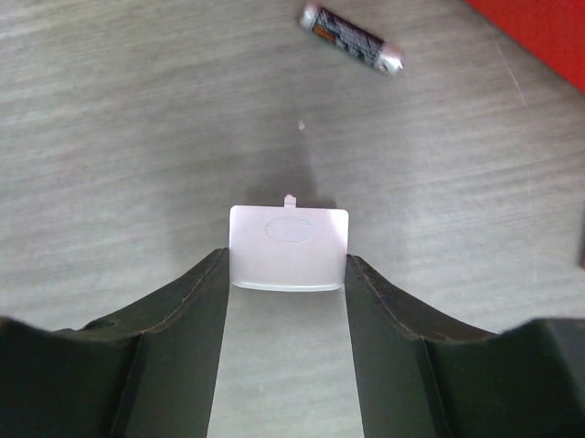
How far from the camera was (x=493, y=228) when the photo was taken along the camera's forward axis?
6.34 inches

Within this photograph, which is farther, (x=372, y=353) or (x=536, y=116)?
(x=536, y=116)

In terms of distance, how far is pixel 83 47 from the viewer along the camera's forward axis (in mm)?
146

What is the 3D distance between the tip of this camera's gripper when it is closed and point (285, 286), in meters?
0.010

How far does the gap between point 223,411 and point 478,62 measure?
0.655ft

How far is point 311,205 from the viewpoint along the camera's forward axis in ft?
0.522

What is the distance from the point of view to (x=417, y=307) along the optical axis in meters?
0.090

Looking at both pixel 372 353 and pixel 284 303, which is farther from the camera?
pixel 284 303

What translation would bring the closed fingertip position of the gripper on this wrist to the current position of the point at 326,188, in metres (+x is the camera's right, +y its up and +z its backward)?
(0.017, 0.031, -0.008)

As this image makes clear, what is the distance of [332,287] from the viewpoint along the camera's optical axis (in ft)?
0.481

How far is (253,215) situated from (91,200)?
76mm

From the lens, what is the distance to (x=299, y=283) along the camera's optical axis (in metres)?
0.144

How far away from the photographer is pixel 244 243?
143 mm

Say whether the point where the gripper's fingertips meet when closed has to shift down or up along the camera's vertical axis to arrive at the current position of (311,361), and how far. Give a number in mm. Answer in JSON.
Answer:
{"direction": "down", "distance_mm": 52}

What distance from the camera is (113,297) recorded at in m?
0.167

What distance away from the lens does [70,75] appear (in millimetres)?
148

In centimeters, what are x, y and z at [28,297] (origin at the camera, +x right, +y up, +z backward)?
(-12.5, -3.7, -16.7)

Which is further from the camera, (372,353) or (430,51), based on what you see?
(430,51)

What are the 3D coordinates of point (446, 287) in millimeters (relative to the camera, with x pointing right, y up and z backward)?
(71, -32, -166)

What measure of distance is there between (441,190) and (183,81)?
0.395 feet

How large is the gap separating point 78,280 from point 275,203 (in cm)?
9.9

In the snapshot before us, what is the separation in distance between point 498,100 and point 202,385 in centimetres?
15.8

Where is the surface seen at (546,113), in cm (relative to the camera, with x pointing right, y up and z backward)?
(10.8, 4.5, -15.1)

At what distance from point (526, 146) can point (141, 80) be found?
167mm

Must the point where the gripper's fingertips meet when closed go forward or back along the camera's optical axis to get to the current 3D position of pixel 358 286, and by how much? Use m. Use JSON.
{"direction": "back", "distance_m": 0.032}
